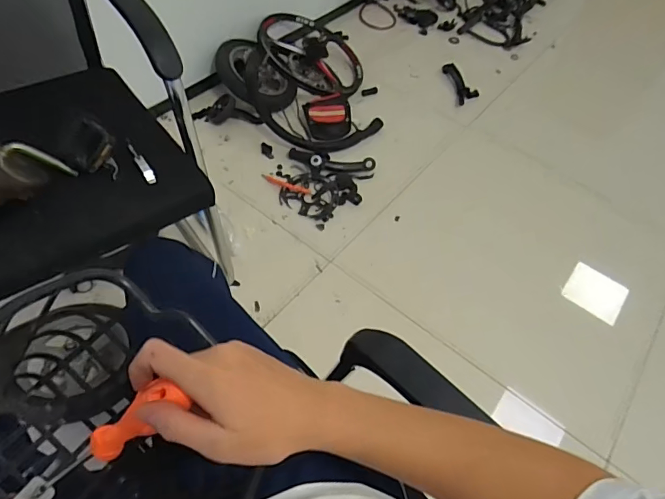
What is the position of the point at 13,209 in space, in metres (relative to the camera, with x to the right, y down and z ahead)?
(-0.491, -0.062, 0.708)

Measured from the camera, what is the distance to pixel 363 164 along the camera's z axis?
4.828 ft

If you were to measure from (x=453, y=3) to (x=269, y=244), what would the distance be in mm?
1590

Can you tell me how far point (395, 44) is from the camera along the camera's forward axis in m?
1.905

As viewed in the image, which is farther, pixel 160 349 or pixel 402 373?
pixel 402 373

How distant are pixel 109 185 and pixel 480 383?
88.2 cm

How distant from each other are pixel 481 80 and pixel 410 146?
0.510 metres

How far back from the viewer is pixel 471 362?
1.092 meters

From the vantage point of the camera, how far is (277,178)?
4.627 feet

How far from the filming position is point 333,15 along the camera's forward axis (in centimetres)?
193.6

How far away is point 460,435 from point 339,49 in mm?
1619

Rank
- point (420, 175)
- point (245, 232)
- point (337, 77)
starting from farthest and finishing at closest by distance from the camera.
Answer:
point (337, 77)
point (420, 175)
point (245, 232)

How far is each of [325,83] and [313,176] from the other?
46.4 centimetres

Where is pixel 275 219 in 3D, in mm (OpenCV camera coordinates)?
(-164, -86, 1321)

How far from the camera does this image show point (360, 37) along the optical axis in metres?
1.917

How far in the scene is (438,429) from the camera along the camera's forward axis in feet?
1.134

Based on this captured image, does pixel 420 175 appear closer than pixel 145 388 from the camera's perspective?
No

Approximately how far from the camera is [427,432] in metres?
0.342

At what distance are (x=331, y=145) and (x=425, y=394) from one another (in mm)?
1193

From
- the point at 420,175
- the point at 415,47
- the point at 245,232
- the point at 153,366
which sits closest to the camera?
the point at 153,366

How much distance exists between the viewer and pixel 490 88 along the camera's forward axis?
1.741m

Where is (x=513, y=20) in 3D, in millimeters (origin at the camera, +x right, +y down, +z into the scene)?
(790, -1000, 2032)
